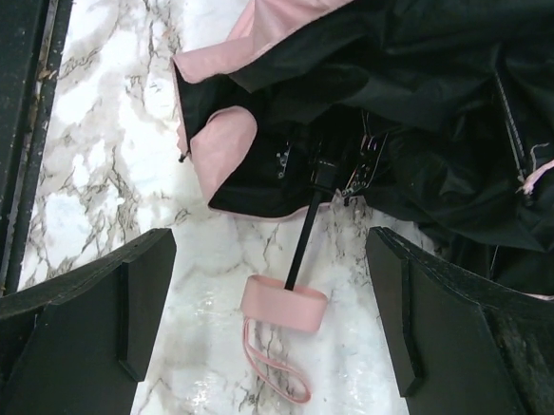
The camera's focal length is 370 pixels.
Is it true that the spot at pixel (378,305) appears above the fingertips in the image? nope
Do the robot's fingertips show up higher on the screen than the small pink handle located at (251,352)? yep
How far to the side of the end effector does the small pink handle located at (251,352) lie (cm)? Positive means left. +1.7
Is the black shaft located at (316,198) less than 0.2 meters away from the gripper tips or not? yep
